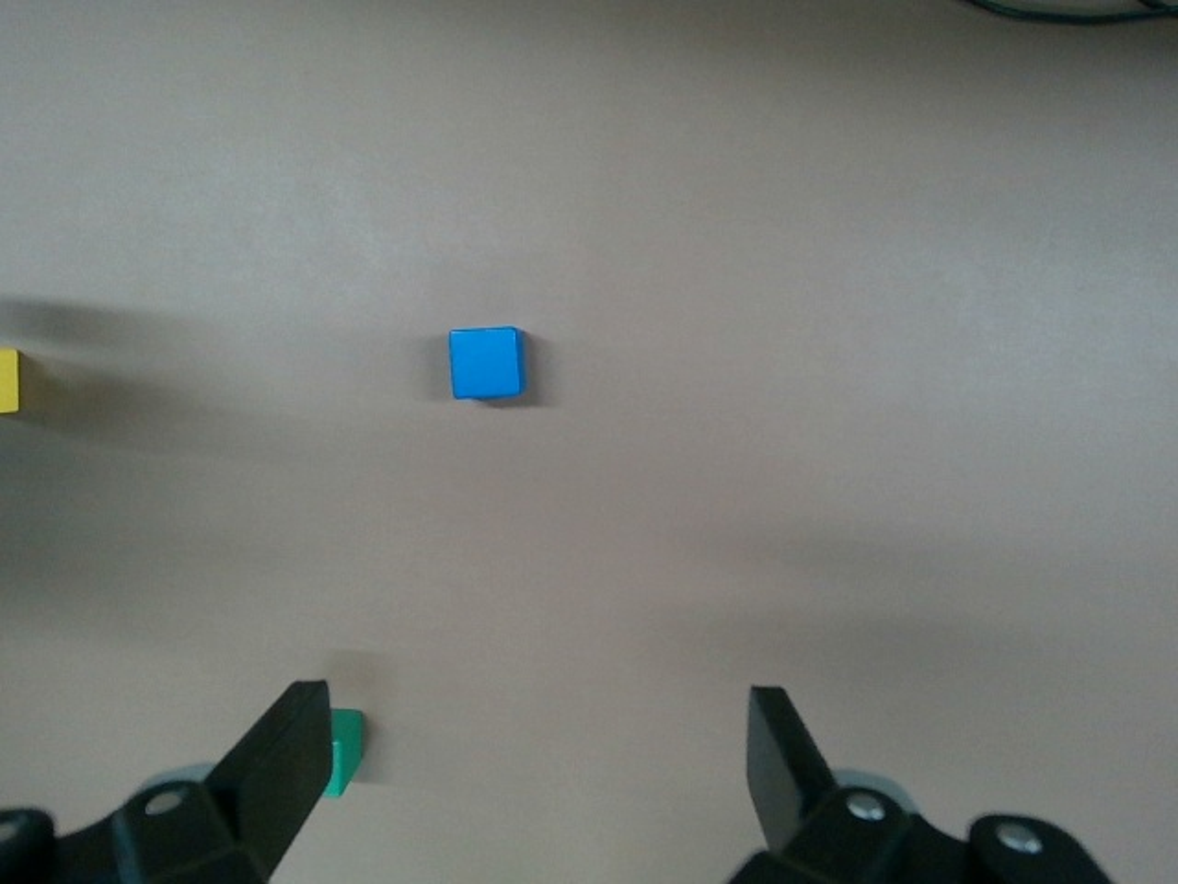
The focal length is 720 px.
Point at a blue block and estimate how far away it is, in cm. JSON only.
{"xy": [485, 354], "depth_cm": 50.8}
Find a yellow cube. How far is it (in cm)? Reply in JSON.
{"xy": [10, 360], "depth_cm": 55.2}
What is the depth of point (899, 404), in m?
0.560
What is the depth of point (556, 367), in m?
0.558
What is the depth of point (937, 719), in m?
0.594
